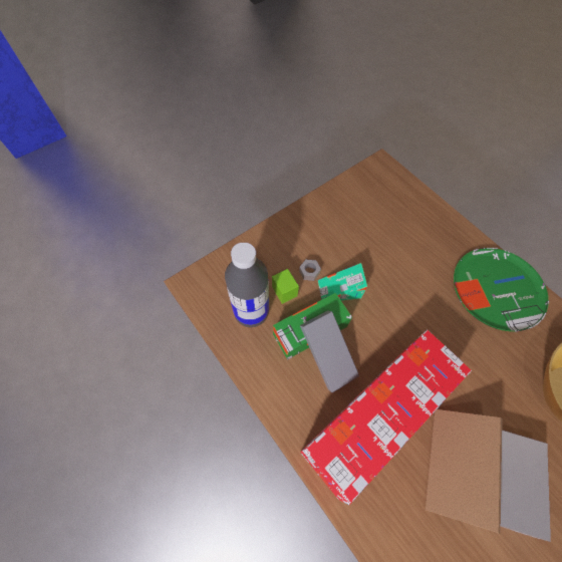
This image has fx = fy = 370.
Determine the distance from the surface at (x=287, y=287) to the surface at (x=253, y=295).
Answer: approximately 4 inches
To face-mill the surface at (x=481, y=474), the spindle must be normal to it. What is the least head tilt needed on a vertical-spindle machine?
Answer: approximately 42 degrees
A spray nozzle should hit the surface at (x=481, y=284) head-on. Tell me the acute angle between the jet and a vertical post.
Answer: approximately 0 degrees
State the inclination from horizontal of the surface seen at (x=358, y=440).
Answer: approximately 0 degrees
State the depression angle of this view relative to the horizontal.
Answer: approximately 63 degrees
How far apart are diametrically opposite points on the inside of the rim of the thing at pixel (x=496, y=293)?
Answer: approximately 6 inches
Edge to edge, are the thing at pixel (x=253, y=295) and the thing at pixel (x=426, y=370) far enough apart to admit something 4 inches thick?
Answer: yes
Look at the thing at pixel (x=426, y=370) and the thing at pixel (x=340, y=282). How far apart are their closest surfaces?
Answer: approximately 4 inches
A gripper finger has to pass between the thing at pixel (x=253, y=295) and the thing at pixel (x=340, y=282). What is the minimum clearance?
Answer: approximately 4 inches
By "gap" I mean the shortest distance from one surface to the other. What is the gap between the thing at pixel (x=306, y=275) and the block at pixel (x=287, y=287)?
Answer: approximately 1 inch
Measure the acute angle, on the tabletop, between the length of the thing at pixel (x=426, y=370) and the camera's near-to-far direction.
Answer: approximately 47 degrees
